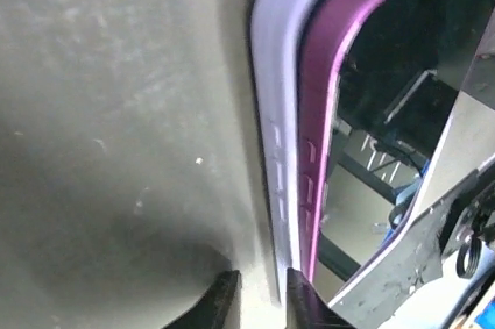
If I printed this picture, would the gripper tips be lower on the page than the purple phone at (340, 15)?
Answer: Yes.
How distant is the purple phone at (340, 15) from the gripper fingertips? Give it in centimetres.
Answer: Around 8.8 centimeters.
